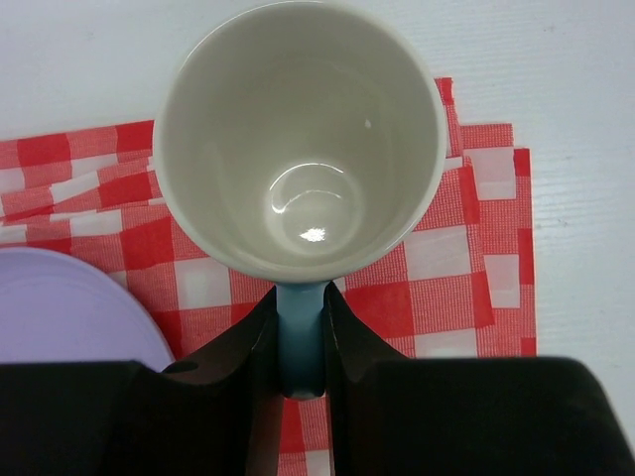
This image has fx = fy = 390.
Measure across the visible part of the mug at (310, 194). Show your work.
True size ≈ 7.8 cm
Endpoints: (161, 110), (397, 244)
Apparent size = sqrt((397 - 161)^2 + (244 - 110)^2) = 271 px
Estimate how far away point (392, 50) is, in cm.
11.5
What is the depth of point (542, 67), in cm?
21.1
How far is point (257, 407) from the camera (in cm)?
7.5
